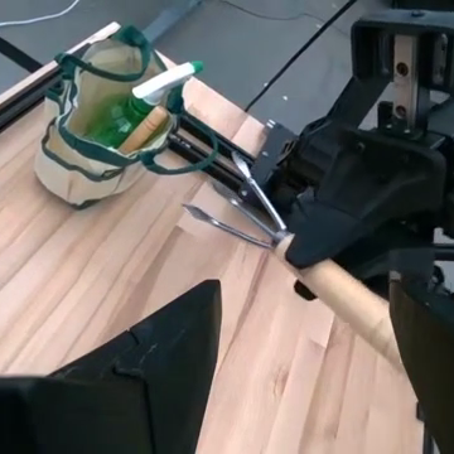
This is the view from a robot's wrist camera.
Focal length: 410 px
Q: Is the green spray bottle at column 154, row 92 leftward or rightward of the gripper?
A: left
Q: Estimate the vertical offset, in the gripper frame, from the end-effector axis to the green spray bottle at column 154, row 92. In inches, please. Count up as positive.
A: 1.8
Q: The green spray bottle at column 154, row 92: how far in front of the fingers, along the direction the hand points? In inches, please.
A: 15.9
